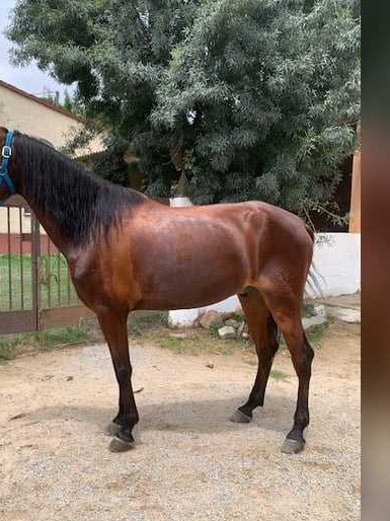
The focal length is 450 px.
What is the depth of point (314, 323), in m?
6.156
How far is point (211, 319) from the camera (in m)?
6.047
